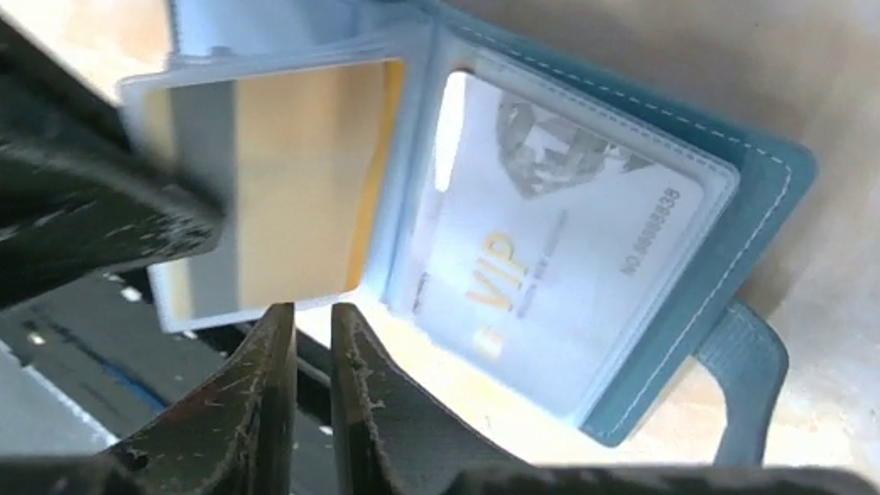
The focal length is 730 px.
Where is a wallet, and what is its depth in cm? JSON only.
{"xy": [455, 179], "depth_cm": 16.9}
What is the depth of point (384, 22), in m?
0.16
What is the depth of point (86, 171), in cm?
13.1
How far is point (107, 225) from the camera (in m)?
0.14
